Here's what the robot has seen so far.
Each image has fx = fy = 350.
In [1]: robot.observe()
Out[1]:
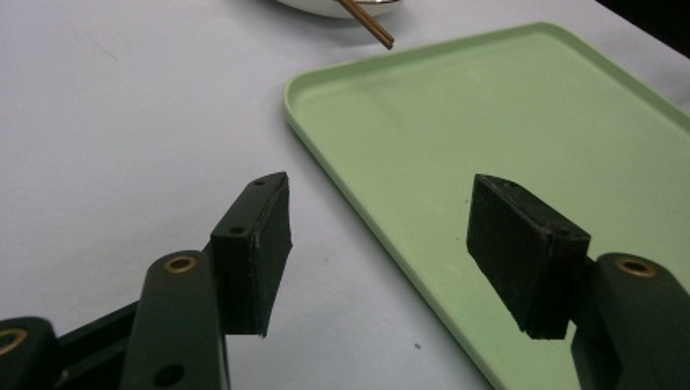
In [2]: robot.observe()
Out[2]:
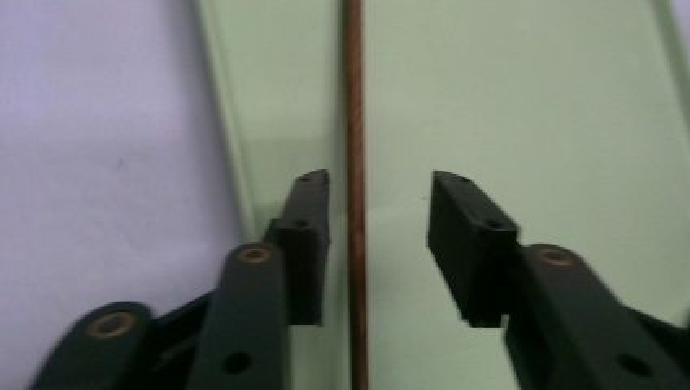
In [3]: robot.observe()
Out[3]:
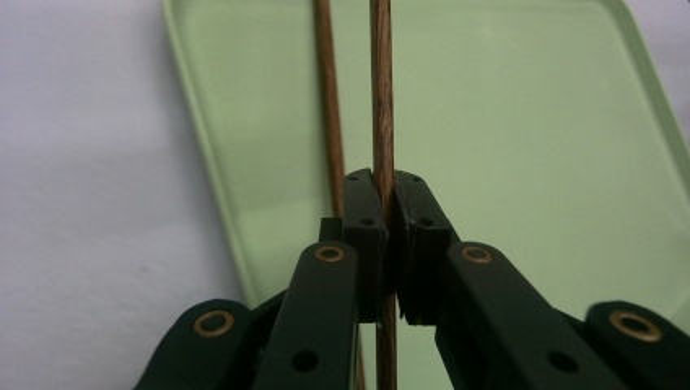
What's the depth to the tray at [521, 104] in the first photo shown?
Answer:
Looks like 30.2 cm.
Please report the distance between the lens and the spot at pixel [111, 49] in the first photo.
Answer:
Depth: 21.9 cm.
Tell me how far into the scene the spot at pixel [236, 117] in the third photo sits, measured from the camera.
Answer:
The camera is 13.8 cm from the spot at pixel [236, 117] in the third photo.
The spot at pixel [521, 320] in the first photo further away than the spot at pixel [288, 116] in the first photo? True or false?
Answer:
False
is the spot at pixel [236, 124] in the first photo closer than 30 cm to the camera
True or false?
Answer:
True
